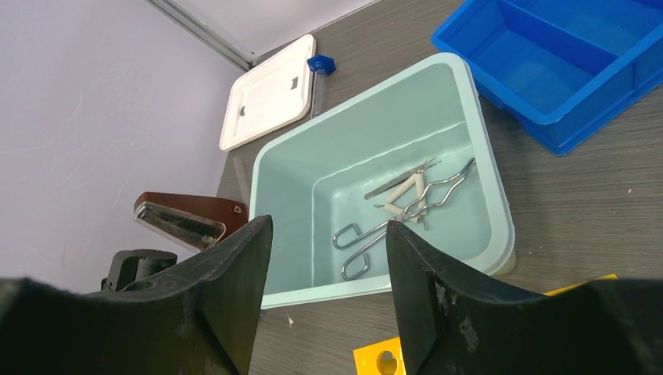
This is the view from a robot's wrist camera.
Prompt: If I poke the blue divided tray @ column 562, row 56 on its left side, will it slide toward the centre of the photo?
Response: no

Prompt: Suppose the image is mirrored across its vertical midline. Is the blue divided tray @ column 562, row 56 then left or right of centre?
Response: left

